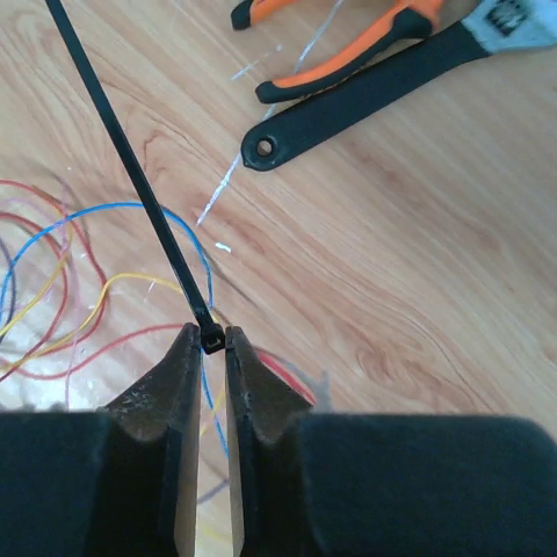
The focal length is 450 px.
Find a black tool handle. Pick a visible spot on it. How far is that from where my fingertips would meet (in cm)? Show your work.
Where the fingertips would meet: at (197, 335), depth ≈ 14.9 cm
Black tool handle: at (325, 115), depth ≈ 23.5 cm
Ahead = object depth - fingertip depth = 23.5 - 14.9 = 8.6 cm
Right of the fingertips ≈ 6.3 cm
Down from the fingertips ≈ -10.3 cm
Straight-line distance = √(ahead² + right² + down²) = √(8.6² + 6.3² + (-10.3)²) = 14.8 cm
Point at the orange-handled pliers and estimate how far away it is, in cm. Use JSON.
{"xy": [412, 17], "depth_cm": 21.4}
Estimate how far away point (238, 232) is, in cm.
25.5
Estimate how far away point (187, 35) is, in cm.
23.9
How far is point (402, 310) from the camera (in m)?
0.258
